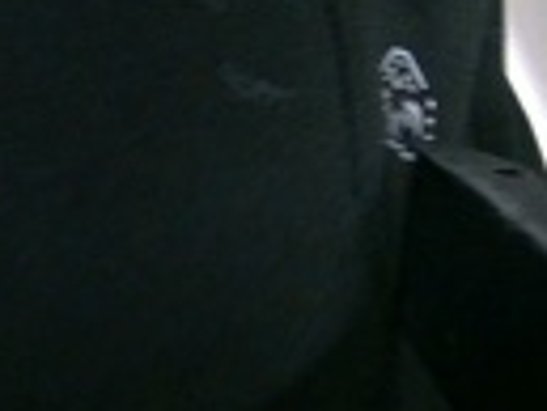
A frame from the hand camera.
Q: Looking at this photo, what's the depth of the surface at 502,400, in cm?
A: 9.2 cm
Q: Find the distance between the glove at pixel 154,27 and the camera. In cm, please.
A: 11.9 cm
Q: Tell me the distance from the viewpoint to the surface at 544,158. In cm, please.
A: 21.6 cm
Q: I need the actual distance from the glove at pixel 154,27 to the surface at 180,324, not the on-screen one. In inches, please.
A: 1.6 in
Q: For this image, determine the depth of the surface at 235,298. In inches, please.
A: 4.2 in
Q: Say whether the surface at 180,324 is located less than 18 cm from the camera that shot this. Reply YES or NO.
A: YES
